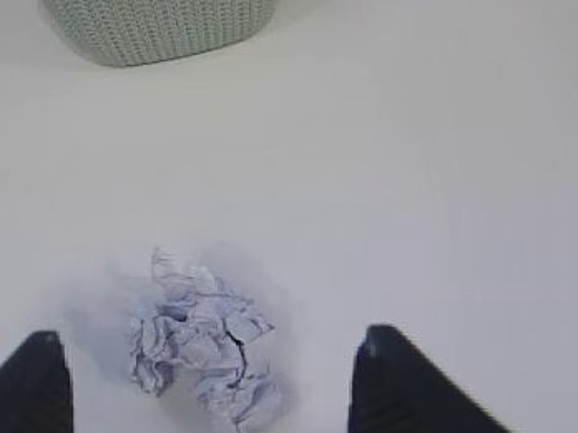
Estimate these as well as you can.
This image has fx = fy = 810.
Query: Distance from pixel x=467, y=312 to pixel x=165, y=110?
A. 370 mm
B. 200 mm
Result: B
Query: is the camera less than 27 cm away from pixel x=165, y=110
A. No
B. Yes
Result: A
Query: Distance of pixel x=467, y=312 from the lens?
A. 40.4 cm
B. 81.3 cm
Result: A
